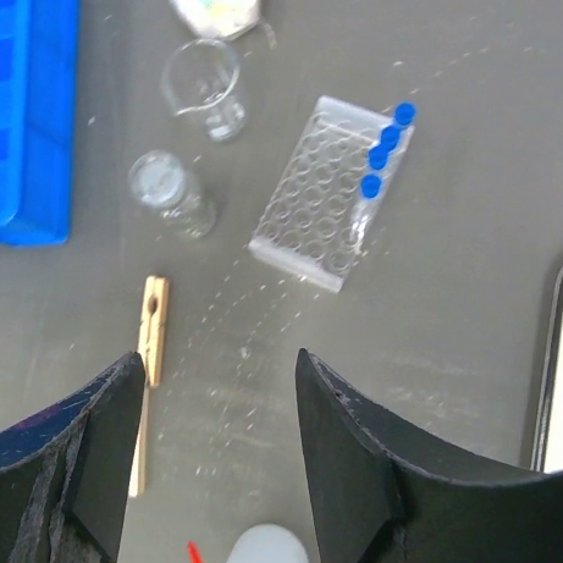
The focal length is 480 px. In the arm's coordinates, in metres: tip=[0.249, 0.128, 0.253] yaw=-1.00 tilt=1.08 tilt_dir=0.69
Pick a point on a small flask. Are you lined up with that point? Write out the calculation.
Small flask: at (163, 183)
Going straight down, the gripper lands at: (285, 380)
Offset right in the picture ~ -0.075 m
Offset up in the picture ~ 0.131 m
Picture right, in the arm's axes = (cos(yaw), sin(yaw)) = (cos(-1.00), sin(-1.00)) = (0.540, -0.841)
Picture up, in the arm's axes = (-sin(yaw), cos(yaw)) = (0.841, 0.540)
Move = offset right * picture right + offset up * picture up = -0.075 * (0.540, -0.841) + 0.131 * (0.841, 0.540) = (0.070, 0.134) m
Goal = tip + move = (0.249, 0.128) + (0.070, 0.134) = (0.319, 0.262) m
Length of the move = sqrt(0.070**2 + 0.134**2) = 0.151 m
Lined up (within 0.02 m)? 0.151 >= 0.02, so no
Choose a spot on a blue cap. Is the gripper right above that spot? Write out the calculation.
Blue cap: at (407, 110)
Going straight down, the gripper lands at: (285, 380)
Offset right in the picture ~ 0.088 m
Offset up in the picture ~ 0.168 m
Picture right, in the arm's axes = (cos(yaw), sin(yaw)) = (cos(-1.00), sin(-1.00)) = (0.540, -0.841)
Picture up, in the arm's axes = (-sin(yaw), cos(yaw)) = (0.841, 0.540)
Move = offset right * picture right + offset up * picture up = 0.088 * (0.540, -0.841) + 0.168 * (0.841, 0.540) = (0.189, 0.017) m
Goal = tip + move = (0.249, 0.128) + (0.189, 0.017) = (0.438, 0.145) m
Length of the move = sqrt(0.189**2 + 0.017**2) = 0.190 m
Lined up (within 0.02 m)? 0.190 >= 0.02, so no
